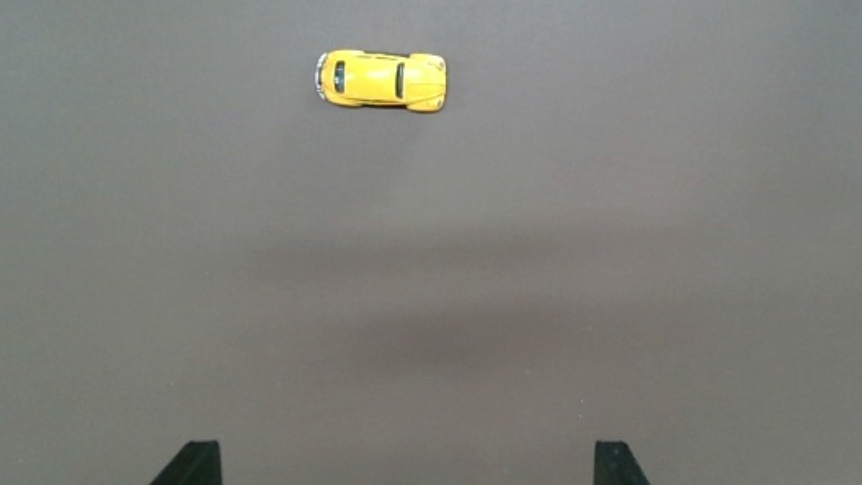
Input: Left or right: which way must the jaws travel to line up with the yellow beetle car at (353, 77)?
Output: left
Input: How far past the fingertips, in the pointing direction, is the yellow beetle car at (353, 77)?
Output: 0.372 meters
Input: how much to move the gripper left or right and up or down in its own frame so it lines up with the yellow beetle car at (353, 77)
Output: left 0.071 meters, up 0.143 meters
